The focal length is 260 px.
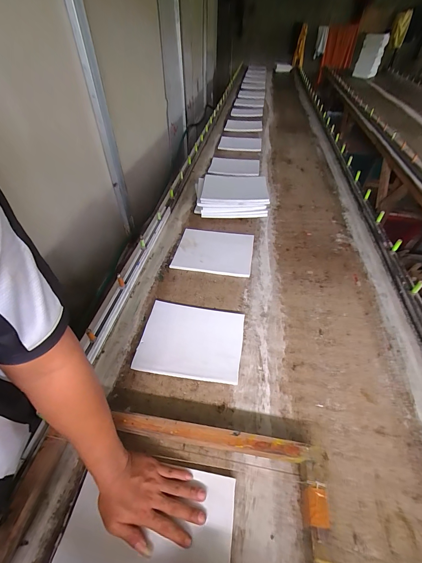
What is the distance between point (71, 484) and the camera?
0.472 meters

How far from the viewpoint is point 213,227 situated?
101.1cm

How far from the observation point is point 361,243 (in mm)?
952

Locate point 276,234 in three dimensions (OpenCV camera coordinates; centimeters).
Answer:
(25.2, -17.9, 99.3)

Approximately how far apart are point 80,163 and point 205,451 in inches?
47.87

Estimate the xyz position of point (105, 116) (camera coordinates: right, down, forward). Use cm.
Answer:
(-44.2, -68.8, 108.3)

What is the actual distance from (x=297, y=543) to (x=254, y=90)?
2.352 meters

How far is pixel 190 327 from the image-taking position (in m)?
0.699

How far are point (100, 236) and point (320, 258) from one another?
109.3cm

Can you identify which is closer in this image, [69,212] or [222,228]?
[222,228]

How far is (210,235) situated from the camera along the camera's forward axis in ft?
3.185

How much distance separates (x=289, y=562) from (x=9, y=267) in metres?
0.576

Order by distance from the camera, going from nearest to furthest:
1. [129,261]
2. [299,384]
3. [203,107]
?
[299,384], [129,261], [203,107]

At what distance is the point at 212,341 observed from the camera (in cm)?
67.1

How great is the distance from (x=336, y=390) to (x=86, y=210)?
1.293 meters

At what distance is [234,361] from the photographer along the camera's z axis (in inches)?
24.92

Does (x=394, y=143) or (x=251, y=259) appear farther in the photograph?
(x=394, y=143)

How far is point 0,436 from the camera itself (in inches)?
12.57

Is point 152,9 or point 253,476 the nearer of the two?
point 253,476

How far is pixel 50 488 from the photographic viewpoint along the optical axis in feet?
1.523

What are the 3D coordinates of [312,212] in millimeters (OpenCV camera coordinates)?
(425, -288, 1088)

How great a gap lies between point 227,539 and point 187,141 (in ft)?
7.696

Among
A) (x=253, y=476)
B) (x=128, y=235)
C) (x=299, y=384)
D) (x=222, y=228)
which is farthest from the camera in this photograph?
(x=128, y=235)
